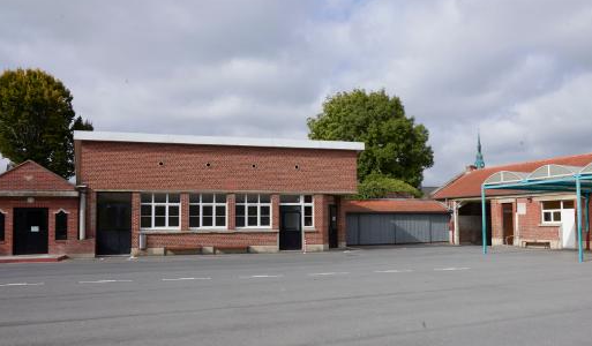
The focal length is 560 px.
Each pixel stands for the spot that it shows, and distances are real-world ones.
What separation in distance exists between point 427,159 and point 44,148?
31.2 m

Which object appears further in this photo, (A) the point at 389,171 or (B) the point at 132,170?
(A) the point at 389,171

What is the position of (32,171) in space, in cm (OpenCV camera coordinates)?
(-1152, -6, 2527)

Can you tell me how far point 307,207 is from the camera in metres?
28.9

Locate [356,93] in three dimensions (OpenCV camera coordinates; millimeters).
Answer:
(5407, -7069, 49867)

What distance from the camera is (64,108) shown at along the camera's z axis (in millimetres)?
41804

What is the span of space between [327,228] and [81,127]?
82.4 ft

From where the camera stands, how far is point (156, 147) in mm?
26764

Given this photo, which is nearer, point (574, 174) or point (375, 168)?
point (574, 174)

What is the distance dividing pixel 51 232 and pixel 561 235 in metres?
24.5

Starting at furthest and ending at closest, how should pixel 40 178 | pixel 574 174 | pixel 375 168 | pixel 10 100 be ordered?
1. pixel 375 168
2. pixel 10 100
3. pixel 40 178
4. pixel 574 174

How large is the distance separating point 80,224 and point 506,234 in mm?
23493

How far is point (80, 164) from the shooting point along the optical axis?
26072mm

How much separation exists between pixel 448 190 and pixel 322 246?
12.5m

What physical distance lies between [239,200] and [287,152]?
3441mm

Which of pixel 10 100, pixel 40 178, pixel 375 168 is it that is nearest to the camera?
pixel 40 178

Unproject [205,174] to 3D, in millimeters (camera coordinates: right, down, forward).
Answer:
(-4331, 96, 27301)

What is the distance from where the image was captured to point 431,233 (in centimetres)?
3608

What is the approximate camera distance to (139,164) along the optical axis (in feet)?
87.1

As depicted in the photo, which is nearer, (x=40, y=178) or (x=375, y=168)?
(x=40, y=178)

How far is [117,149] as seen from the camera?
26.4 meters

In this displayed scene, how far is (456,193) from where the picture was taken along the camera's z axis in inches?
1384

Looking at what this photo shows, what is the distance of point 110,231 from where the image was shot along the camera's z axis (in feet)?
86.6
